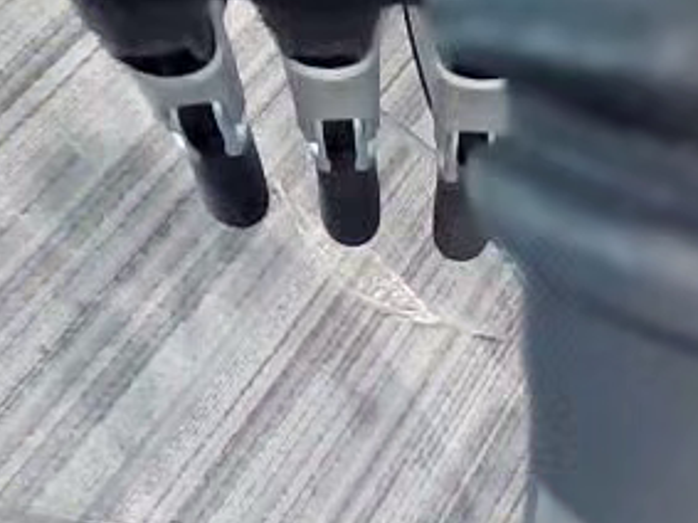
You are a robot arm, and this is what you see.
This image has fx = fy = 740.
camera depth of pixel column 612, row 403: 0.058 m
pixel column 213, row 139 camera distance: 0.142 m
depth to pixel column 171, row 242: 0.635 m
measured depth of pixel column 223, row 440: 0.587 m
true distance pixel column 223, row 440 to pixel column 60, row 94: 0.306 m
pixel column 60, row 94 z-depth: 0.658 m
